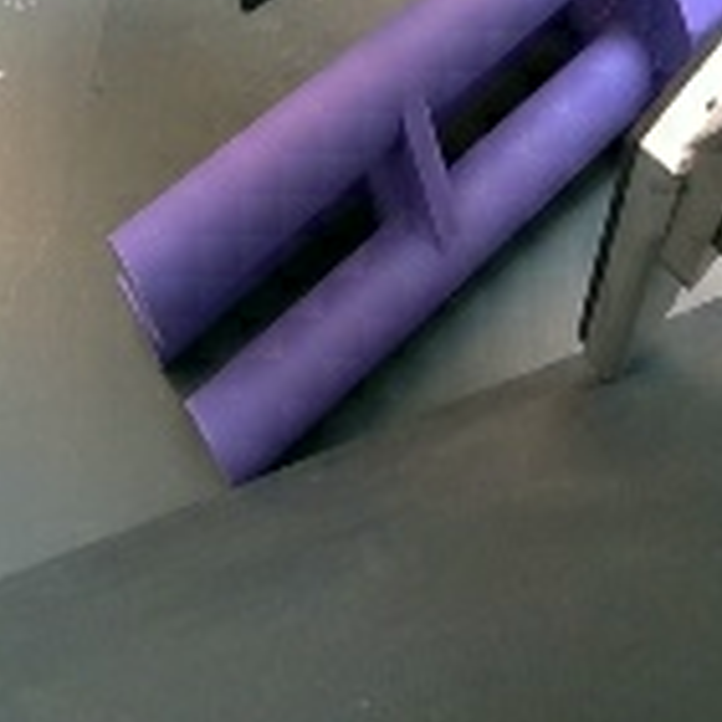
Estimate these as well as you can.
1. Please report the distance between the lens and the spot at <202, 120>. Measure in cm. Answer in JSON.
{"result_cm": 18.7}
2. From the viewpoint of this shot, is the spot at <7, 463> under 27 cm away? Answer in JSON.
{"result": true}
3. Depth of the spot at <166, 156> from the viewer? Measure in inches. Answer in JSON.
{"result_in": 7.2}
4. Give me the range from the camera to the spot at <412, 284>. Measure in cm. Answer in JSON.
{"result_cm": 14.7}
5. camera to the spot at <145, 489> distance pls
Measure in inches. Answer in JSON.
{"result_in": 5.9}
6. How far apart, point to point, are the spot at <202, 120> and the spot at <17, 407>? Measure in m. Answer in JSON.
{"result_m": 0.064}
